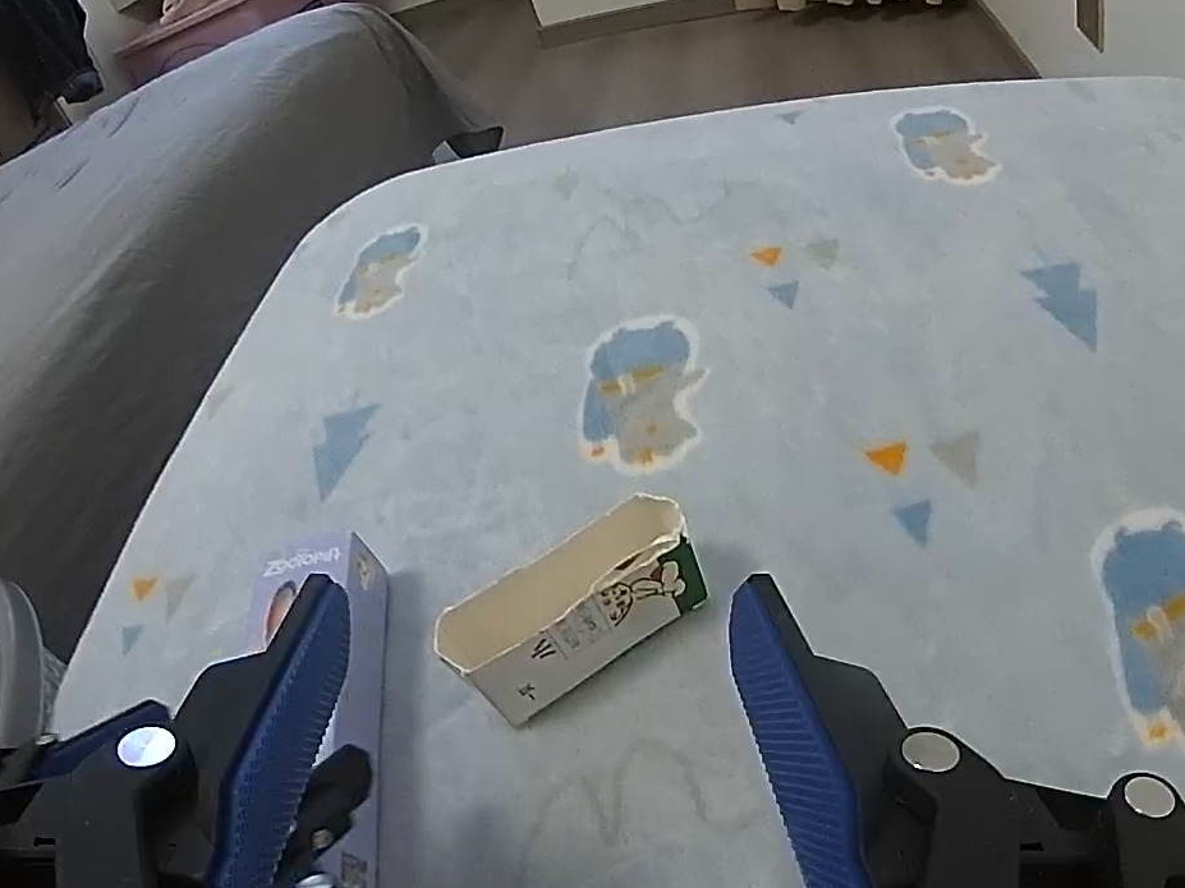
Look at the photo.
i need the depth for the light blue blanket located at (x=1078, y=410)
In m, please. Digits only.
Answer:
0.25
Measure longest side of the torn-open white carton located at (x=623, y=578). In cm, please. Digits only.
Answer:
8
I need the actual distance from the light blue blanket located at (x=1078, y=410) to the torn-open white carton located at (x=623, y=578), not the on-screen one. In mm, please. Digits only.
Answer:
189
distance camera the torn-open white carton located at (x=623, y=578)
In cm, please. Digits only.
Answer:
23
